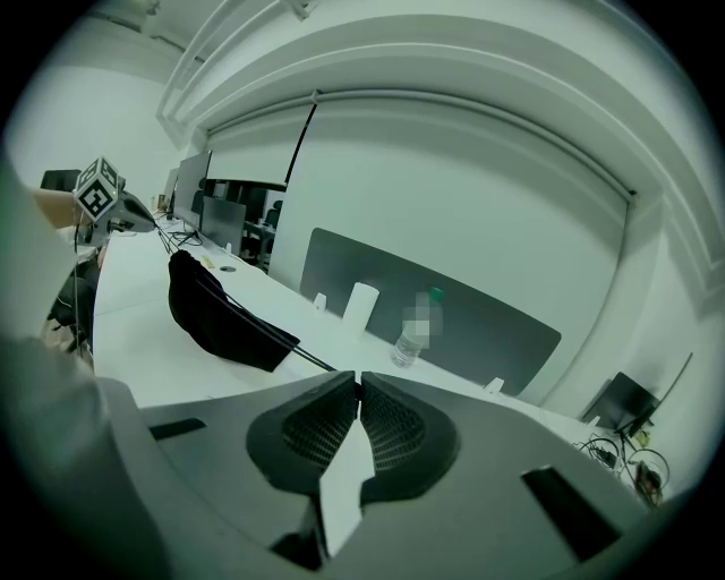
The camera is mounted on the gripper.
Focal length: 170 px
Query: Give me the depth of the point at (365, 392). I need it in mm.
Result: 99 millimetres.
Query: Work out how far the point at (431, 358) is from the camera's viewpoint. I need it in mm.
Result: 454 millimetres.
Query: The point at (455, 215) from the point at (440, 369), distance? I need it in mm.
Result: 538 millimetres.
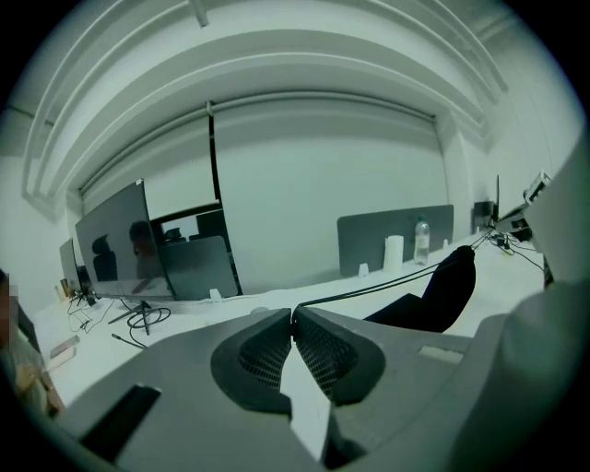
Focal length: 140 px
Query: Give me the depth of the point at (185, 136). I need it in mm.
Result: 589 millimetres.
Query: Work out how far the point at (165, 214) is from the camera's viewpoint. I need it in mm.
Result: 658 millimetres.
Query: The point at (185, 136) from the point at (324, 294), distance? I need it in mm.
Result: 1097 millimetres.
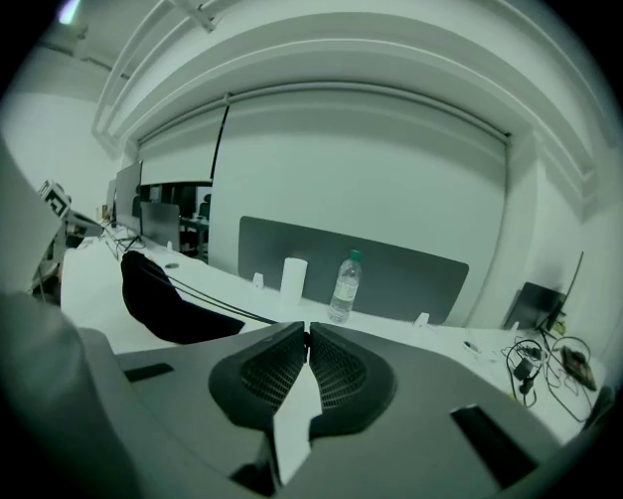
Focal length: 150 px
Query: Give me the depth of the point at (274, 124). I need it in mm.
Result: 652 millimetres.
Query: Work out how far the point at (311, 204) is from the camera's viewpoint. I need it in mm.
Result: 690 millimetres.
Query: The point at (263, 117) from the point at (350, 273), distance? I need it in mm.
Result: 913 millimetres.
